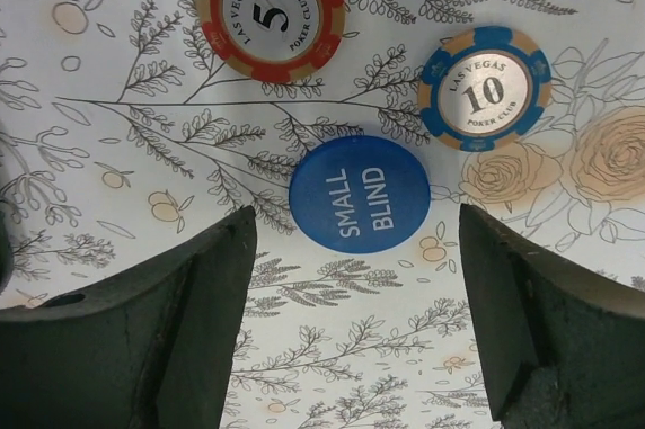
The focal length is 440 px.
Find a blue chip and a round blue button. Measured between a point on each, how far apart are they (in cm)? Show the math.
Blue chip: at (484, 90), depth ≈ 13.2 cm
Round blue button: at (359, 189), depth ≈ 14.9 cm
Difference across the image ≈ 4.9 cm
Depth difference = 14.9 - 13.2 = 1.7 cm
Distance = √(difference across the image² + depth difference²) = √(4.9² + 1.7²) = 5.2 cm
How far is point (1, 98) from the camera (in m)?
0.134
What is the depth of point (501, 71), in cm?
12.9
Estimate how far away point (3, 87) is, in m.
0.132
